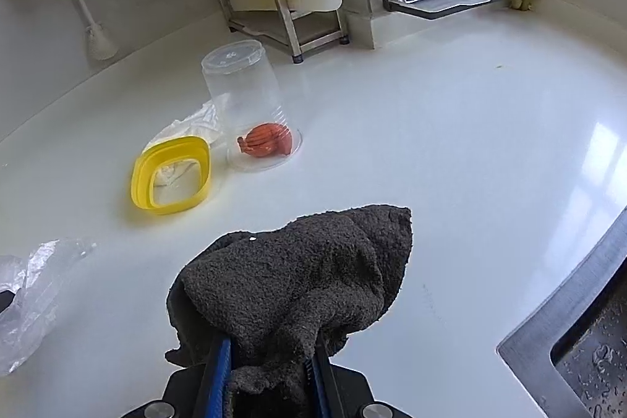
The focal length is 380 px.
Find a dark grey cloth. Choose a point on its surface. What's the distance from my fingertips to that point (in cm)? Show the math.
Where the fingertips would meet: pixel (270, 358), depth ≈ 12.9 cm
Dark grey cloth: pixel (327, 274), depth ≈ 12.3 cm
Forward = object depth − fingertip depth = 12.3 − 12.9 = -0.6 cm
Right of the fingertips ≈ 1.9 cm
Down from the fingertips ≈ -3.0 cm
Straight-line distance = √(forward² + right² + down²) = √((-0.6)² + 1.9² + (-3.0)²) = 3.6 cm
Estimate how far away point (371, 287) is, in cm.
12.7
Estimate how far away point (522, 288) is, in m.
0.189
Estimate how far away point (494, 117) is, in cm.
27.6
